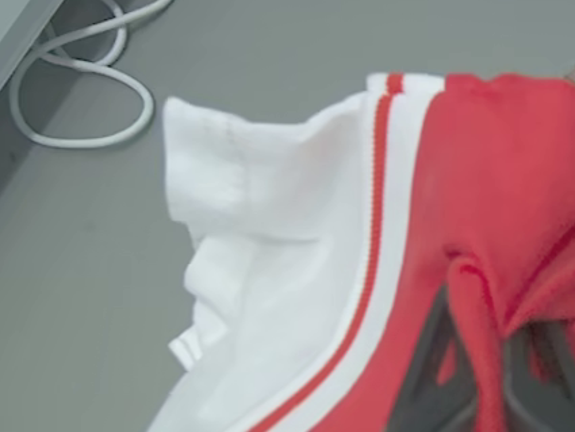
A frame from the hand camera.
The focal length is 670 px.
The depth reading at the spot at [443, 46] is 0.468 m.
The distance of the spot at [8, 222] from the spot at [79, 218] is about 0.075 m.
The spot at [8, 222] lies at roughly 0.638 m from the camera.
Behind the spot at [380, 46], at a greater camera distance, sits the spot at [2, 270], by 0.128 m.
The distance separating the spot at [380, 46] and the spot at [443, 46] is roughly 0.050 m.
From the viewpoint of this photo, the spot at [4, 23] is 0.573 m away.
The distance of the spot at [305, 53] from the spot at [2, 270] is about 0.305 m.
